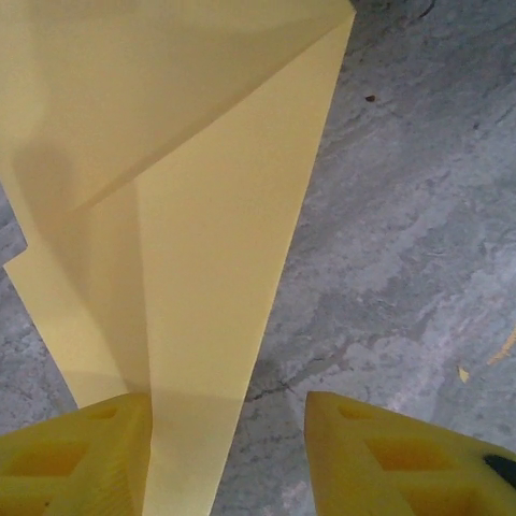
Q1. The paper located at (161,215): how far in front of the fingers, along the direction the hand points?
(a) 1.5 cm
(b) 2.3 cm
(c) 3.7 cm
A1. (c)

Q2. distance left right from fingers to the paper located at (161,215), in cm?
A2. 1.7 cm left

